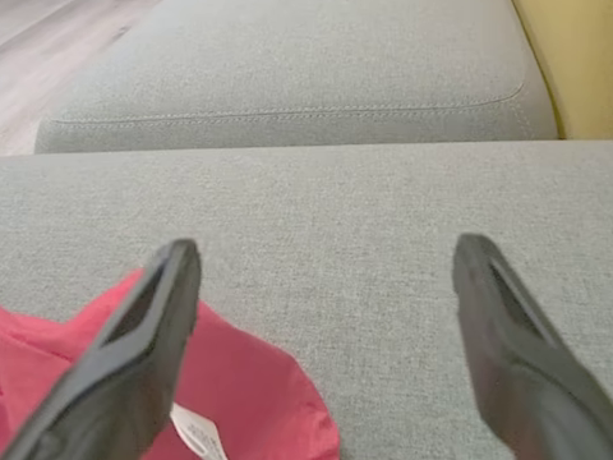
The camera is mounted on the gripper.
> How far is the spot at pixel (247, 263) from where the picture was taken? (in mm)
334 mm
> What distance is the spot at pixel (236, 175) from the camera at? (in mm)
432 mm
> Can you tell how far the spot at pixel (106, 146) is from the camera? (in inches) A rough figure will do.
26 in
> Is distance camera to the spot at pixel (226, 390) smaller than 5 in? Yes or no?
No
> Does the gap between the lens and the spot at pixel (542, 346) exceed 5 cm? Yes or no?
Yes
